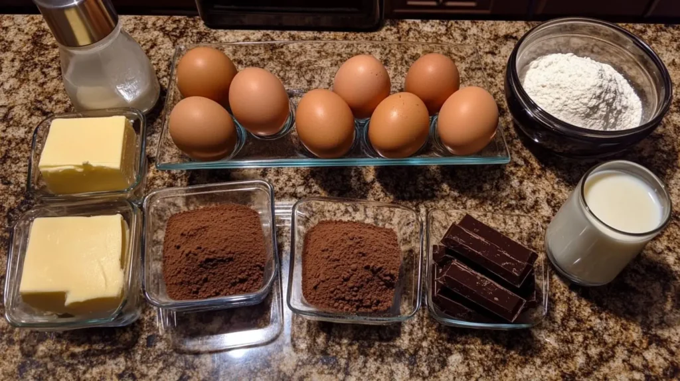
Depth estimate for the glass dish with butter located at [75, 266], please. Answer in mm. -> It's about 424 mm away.
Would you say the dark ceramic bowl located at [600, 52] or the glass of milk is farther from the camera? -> That's the dark ceramic bowl.
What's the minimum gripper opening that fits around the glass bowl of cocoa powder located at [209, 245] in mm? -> Around 93 mm, I'd say.
